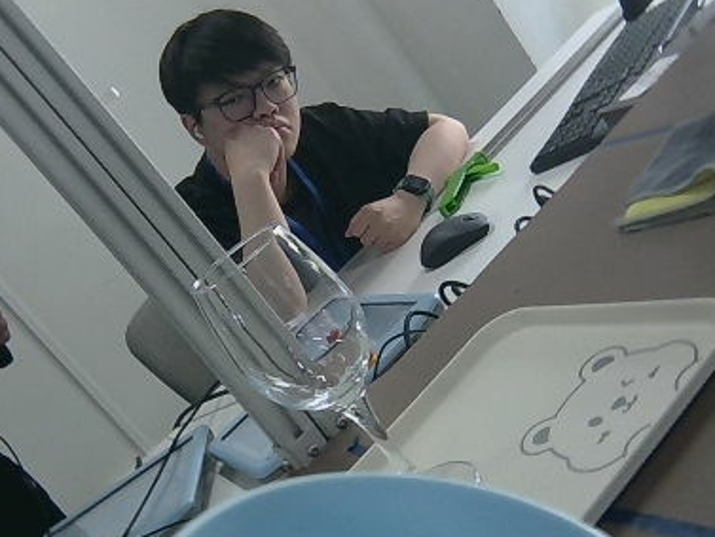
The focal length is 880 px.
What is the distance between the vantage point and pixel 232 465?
100.7 cm

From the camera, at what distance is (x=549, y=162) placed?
1252 mm

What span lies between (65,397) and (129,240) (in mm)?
1950

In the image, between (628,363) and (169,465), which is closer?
(628,363)

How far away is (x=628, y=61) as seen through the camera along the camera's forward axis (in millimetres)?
1307

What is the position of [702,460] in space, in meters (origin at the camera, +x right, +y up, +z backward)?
(0.166, -0.093, -0.428)

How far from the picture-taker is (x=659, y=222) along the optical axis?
66.5 cm

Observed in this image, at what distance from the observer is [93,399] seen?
2.466m

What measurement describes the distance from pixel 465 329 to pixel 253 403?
18.5 cm

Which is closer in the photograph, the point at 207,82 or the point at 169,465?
the point at 169,465

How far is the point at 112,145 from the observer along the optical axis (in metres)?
0.631

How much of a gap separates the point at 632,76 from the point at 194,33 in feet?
2.049

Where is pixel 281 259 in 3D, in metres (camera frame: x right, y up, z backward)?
(-0.040, 0.005, -0.468)

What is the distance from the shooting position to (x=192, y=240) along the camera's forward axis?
2.134 ft

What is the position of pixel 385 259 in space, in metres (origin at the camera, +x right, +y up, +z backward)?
(0.044, 0.014, -1.385)

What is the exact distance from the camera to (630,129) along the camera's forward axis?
86.8 centimetres

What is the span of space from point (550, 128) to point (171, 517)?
81.5 cm

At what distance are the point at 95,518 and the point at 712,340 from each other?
0.877m

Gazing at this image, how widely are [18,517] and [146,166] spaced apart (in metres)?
1.108

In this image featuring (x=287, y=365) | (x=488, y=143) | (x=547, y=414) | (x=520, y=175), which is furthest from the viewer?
(x=488, y=143)

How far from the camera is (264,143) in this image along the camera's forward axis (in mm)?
1324

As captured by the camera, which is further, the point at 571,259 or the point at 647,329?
the point at 571,259

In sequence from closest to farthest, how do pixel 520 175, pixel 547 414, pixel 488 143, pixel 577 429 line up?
1. pixel 577 429
2. pixel 547 414
3. pixel 520 175
4. pixel 488 143
